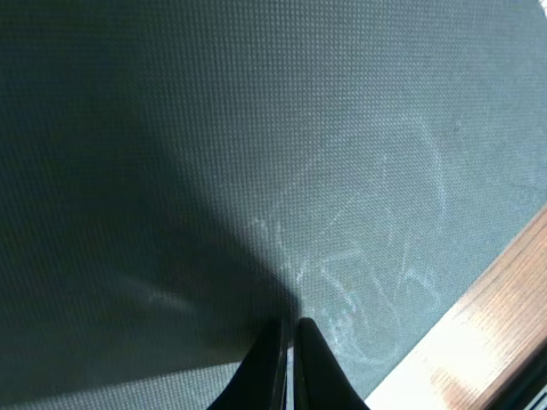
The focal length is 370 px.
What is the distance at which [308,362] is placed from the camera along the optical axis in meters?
0.07

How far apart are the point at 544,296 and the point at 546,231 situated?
62 millimetres

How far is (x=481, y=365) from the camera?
0.28 metres

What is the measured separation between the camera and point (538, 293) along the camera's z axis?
27.9cm

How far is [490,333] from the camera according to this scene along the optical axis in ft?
0.90

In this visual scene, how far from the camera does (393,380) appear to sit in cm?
25.6

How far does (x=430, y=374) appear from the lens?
0.27 metres

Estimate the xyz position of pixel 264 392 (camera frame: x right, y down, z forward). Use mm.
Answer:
(-1, 30, 60)

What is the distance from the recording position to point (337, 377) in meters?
0.06

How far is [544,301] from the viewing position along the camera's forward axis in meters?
0.28

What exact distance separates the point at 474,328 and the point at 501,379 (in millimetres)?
79

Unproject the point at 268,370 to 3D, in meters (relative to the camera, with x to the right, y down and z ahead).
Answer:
(-0.001, 0.030, 0.068)

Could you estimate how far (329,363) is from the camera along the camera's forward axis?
68 mm

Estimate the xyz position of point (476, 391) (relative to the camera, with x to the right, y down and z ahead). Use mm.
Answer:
(168, 154, 296)
